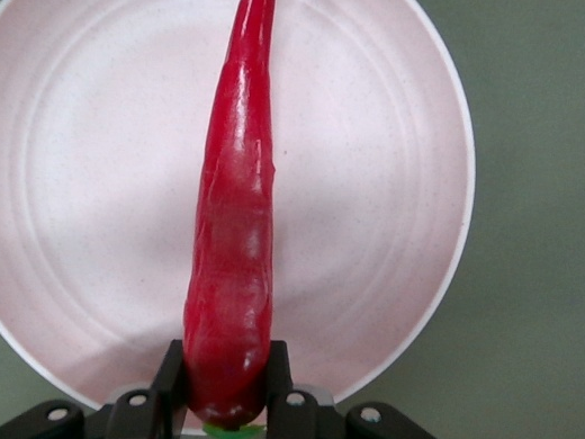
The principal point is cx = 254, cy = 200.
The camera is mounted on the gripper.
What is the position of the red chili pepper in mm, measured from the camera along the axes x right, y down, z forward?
(-9, 36, 135)
